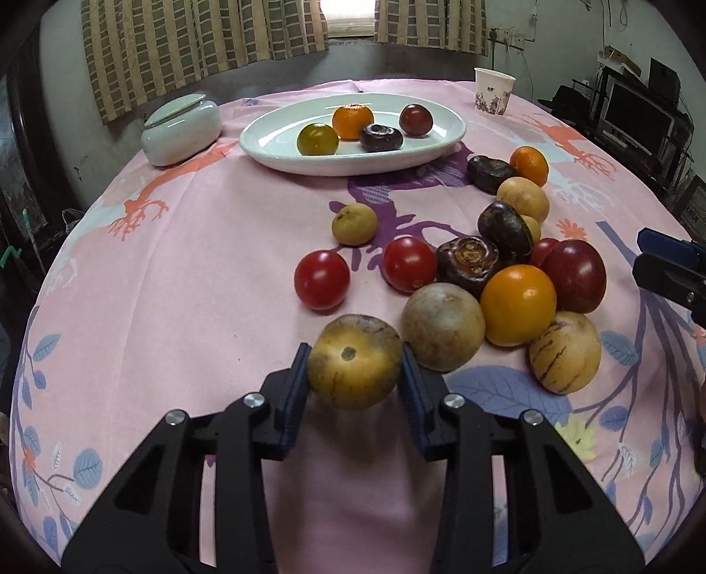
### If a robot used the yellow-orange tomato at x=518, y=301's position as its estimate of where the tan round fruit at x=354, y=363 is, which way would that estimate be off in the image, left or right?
right

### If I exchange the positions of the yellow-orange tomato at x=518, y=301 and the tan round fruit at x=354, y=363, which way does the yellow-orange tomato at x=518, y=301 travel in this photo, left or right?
left

